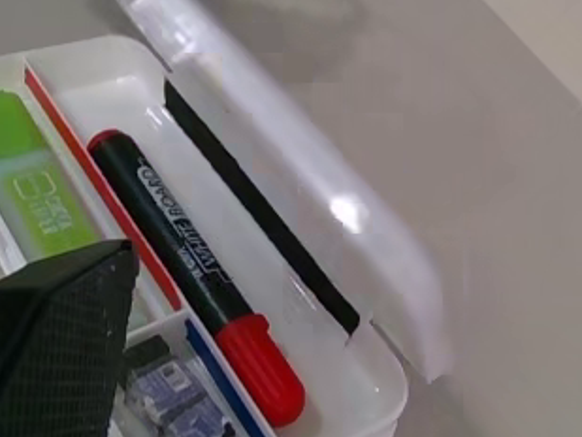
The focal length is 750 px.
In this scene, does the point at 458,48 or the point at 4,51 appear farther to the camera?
the point at 458,48

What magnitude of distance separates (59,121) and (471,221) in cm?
16.9

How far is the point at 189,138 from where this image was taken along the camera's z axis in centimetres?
29.3

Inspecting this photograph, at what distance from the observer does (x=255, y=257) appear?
270mm

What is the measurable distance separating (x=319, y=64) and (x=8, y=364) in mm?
303

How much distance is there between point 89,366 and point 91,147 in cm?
20.5

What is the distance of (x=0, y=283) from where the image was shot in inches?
3.15

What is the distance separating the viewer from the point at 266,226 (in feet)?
0.896

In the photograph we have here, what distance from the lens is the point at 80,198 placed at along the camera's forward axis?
0.271 metres

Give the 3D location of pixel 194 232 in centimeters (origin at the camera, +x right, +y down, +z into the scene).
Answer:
(-3.3, 0.5, 26.3)

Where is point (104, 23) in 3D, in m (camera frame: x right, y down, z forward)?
(-0.085, -0.089, 0.341)

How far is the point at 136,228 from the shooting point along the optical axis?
263mm

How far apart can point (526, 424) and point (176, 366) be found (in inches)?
4.68

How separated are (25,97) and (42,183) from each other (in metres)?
0.048

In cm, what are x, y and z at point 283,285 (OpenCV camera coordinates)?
(-0.2, 2.4, 26.5)

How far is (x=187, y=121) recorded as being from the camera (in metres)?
0.291

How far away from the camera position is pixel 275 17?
0.374 metres

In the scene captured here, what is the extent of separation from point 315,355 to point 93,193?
0.101m

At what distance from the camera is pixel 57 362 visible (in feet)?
0.251
